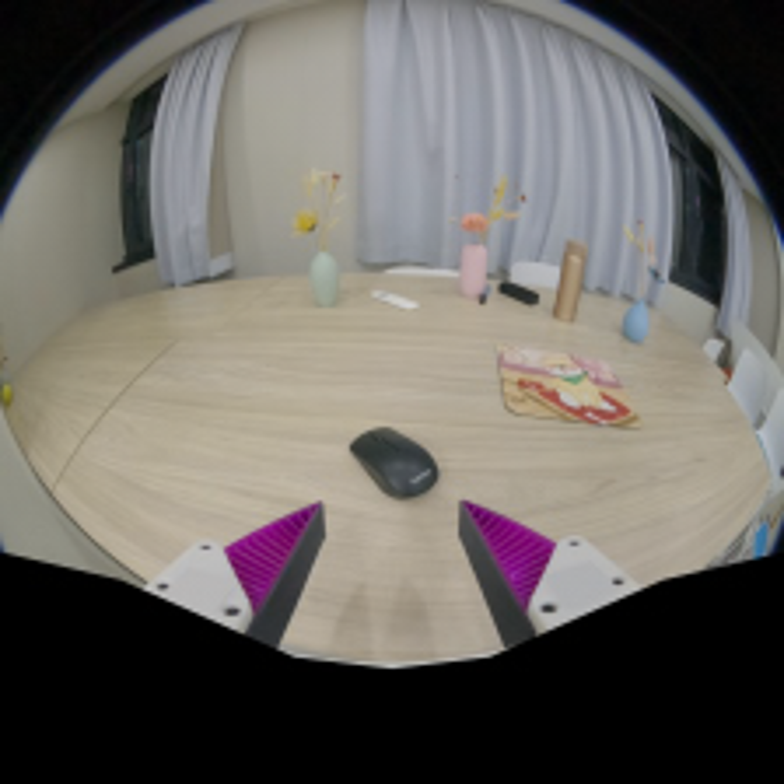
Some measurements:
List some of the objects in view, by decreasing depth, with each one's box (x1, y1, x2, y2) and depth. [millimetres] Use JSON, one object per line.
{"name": "white chair", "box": [508, 262, 560, 290], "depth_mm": 1218}
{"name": "pink vase", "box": [458, 245, 486, 298], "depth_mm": 711}
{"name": "light green vase", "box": [308, 252, 340, 308], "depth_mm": 658}
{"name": "pink flower", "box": [462, 214, 490, 234], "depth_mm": 629}
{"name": "brown cylinder", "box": [553, 252, 584, 322], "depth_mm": 622}
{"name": "blue vase", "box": [623, 301, 648, 343], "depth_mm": 592}
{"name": "yellow flower", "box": [294, 210, 318, 234], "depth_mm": 592}
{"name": "colorful paper placemat", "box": [497, 346, 640, 427], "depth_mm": 466}
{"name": "black computer mouse", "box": [350, 427, 438, 497], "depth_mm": 306}

